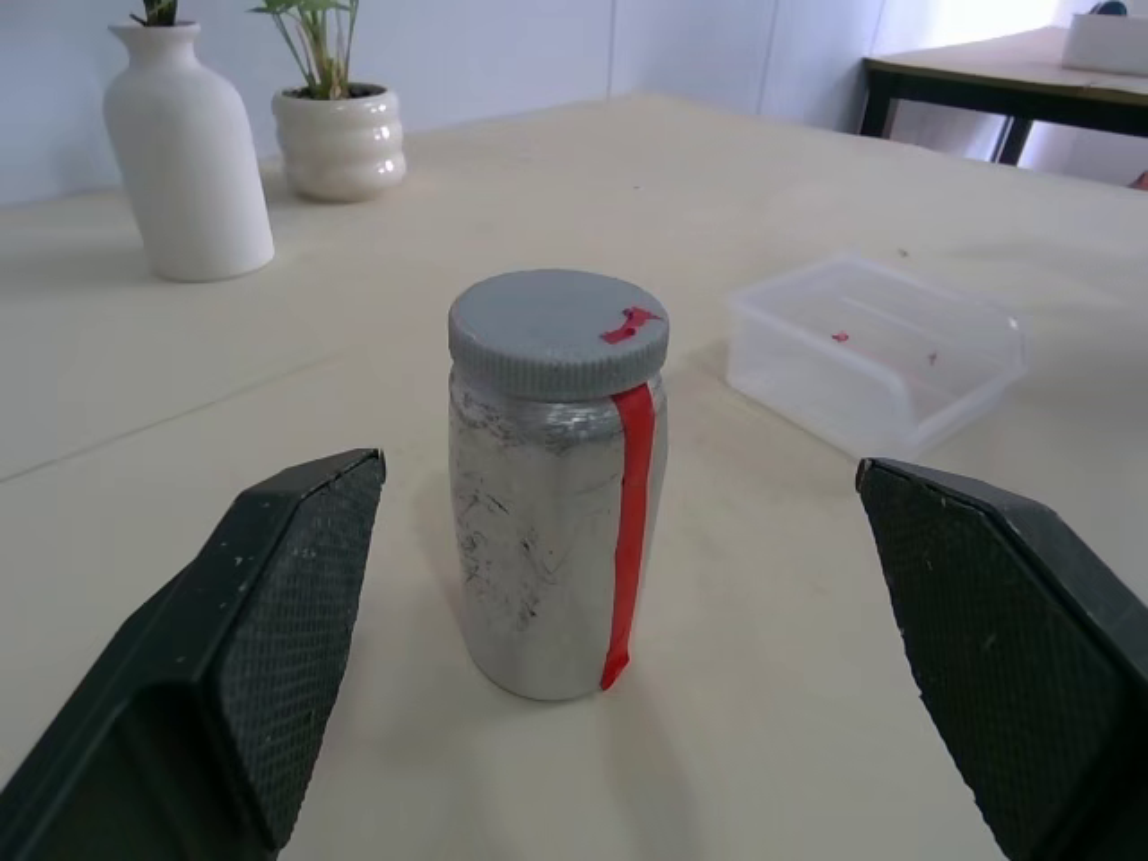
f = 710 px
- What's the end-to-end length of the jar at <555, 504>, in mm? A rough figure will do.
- 114 millimeters, roughly.
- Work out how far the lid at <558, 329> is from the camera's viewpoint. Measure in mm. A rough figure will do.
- It's about 149 millimeters away.
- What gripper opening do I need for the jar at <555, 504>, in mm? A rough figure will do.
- About 50 millimeters, judging by the image.
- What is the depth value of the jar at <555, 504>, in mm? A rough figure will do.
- Roughly 155 millimeters.
